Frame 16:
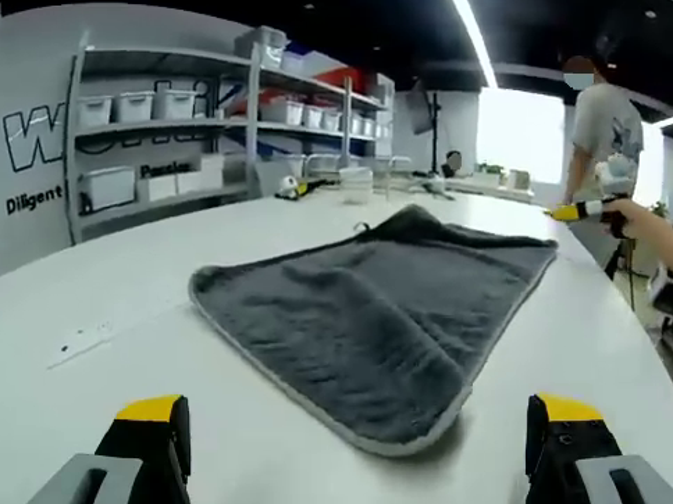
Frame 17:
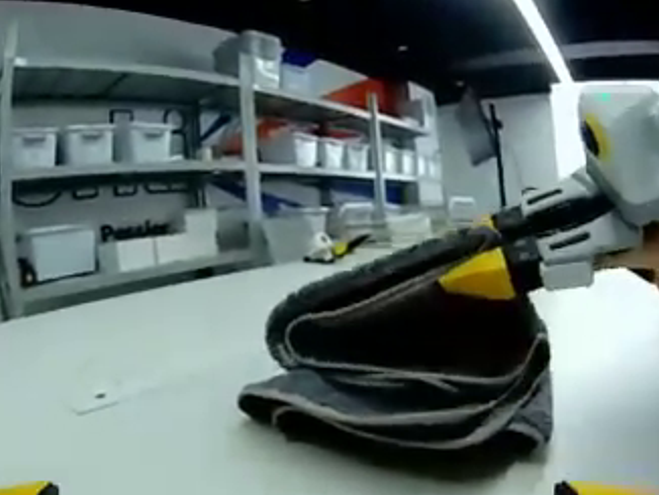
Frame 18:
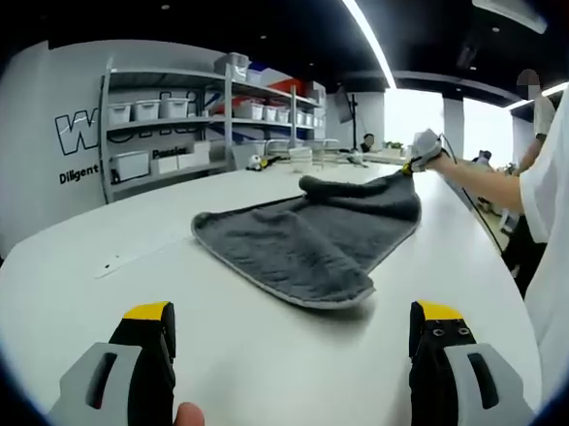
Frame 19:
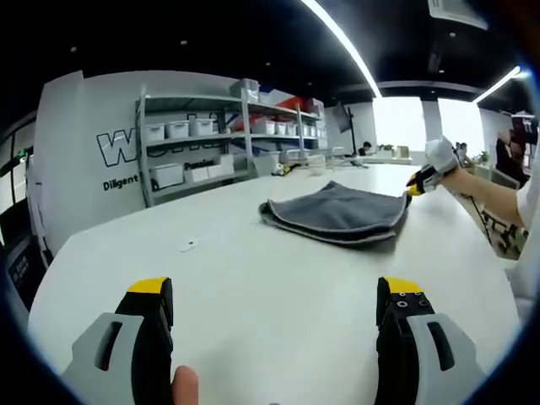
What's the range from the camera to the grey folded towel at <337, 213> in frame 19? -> ~1.2 ft.
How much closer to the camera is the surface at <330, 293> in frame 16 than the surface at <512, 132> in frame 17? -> 18.7 ft.
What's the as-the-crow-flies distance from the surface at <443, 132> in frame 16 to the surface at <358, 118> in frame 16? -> ~9.5 ft.
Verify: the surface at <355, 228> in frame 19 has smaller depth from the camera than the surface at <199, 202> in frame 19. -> Yes.
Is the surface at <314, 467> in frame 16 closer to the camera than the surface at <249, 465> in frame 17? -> Yes.
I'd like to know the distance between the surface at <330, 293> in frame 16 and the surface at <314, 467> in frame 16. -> ~0.7 ft.
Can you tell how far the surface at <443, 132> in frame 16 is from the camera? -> ~18.7 ft.
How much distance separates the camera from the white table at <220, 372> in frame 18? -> ~0.4 ft.
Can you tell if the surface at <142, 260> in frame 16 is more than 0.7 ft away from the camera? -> Yes.
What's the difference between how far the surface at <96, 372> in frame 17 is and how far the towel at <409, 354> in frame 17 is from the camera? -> ~0.3 ft.
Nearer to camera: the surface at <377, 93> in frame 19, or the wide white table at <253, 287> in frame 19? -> The wide white table at <253, 287> in frame 19.
